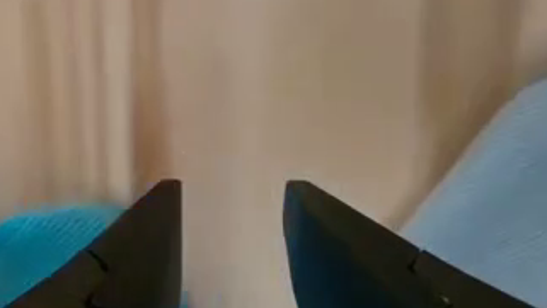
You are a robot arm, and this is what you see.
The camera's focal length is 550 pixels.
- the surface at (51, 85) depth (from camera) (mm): 185
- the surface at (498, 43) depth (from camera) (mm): 173
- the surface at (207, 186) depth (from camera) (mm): 189
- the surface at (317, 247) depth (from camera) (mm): 89
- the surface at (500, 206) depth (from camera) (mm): 184
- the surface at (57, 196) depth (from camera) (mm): 193
